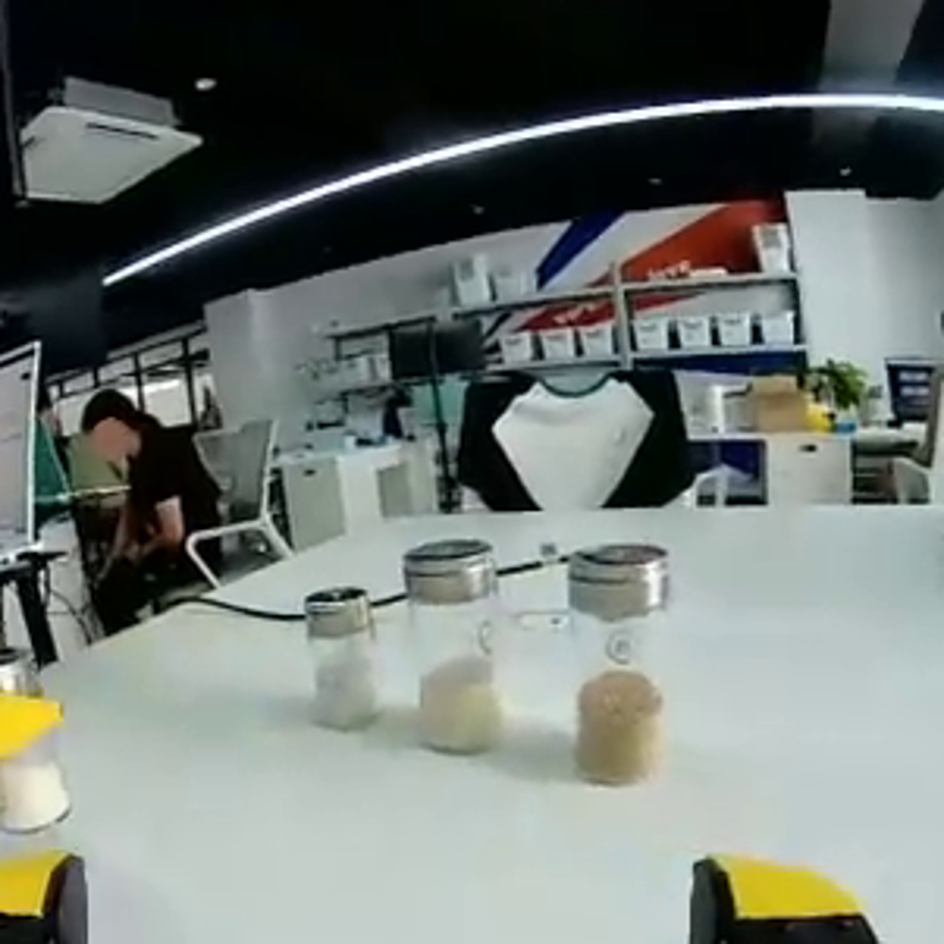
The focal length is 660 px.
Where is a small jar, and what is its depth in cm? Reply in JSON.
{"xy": [446, 572], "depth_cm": 36.5}
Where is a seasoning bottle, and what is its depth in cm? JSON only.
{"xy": [337, 616], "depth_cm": 42.5}
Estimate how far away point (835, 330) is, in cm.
362.9
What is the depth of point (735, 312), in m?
4.059
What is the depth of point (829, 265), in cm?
355.8
